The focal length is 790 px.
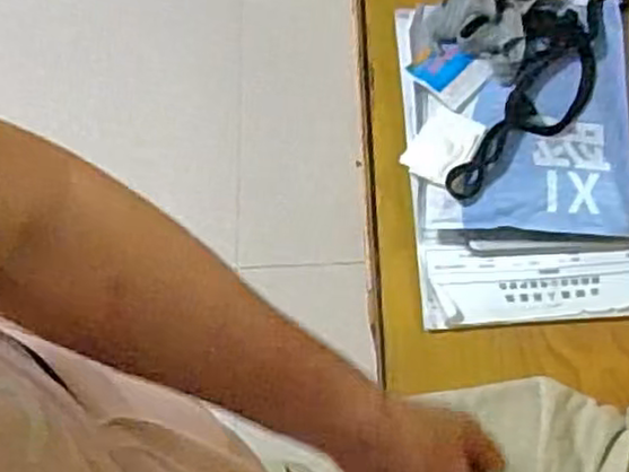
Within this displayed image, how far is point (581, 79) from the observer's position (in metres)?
0.647

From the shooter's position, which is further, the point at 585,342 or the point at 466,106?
the point at 466,106

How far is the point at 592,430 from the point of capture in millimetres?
561

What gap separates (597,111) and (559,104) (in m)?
0.036

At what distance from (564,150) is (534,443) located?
23.3cm

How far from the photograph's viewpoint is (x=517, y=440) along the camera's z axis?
22.40 inches

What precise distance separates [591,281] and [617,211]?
59mm

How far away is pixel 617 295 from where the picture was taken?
1.971 ft

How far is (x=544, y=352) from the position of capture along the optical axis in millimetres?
593

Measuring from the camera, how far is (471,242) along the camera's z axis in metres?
0.635

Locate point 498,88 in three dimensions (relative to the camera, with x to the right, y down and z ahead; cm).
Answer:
(15.4, -12.3, 65.1)

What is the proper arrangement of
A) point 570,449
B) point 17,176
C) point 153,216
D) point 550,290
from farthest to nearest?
point 550,290
point 570,449
point 153,216
point 17,176

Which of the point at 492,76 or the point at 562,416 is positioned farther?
the point at 492,76

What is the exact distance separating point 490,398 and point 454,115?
9.05 inches

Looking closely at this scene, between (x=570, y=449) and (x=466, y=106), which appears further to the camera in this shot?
(x=466, y=106)

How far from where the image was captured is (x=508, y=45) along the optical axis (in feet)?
2.135

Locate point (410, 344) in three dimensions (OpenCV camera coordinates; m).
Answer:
(0.076, 0.086, 0.615)

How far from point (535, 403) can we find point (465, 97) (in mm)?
260

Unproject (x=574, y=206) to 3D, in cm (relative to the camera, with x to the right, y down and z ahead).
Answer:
(20.7, -2.4, 61.3)

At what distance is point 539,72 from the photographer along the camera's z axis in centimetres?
64.3

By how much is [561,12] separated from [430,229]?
0.743 ft

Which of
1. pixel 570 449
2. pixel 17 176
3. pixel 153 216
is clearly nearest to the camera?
pixel 17 176

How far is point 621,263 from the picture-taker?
2.010 ft
